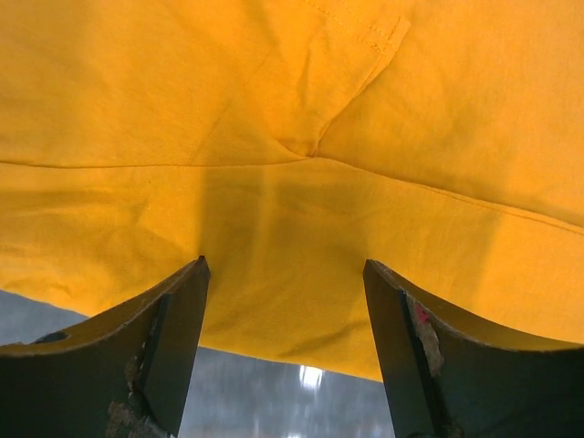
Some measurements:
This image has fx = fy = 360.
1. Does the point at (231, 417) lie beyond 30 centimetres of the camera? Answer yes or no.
No.
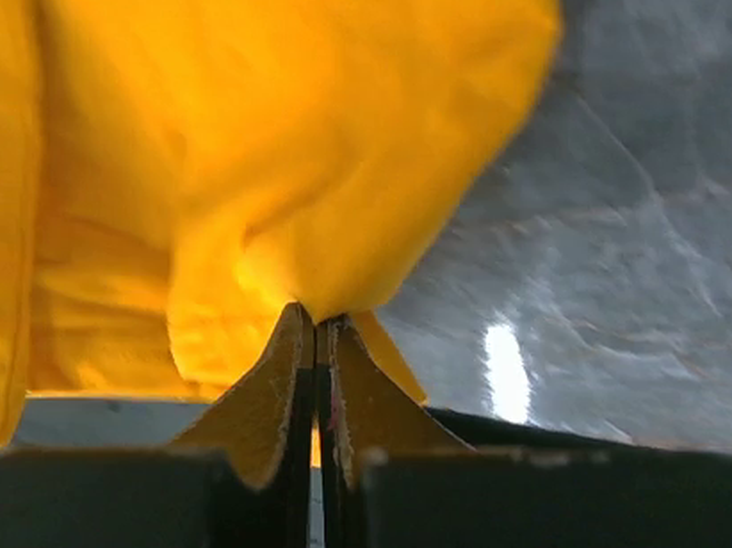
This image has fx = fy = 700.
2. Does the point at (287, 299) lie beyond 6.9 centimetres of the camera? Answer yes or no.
Yes.
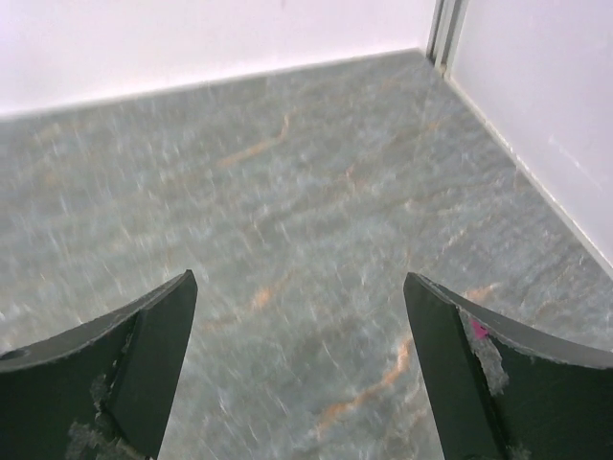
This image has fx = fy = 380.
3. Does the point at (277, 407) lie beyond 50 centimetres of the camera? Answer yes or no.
No.
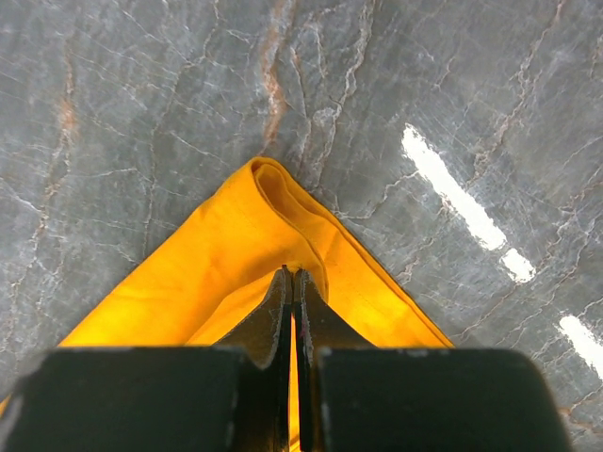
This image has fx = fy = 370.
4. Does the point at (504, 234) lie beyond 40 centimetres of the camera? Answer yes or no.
No.
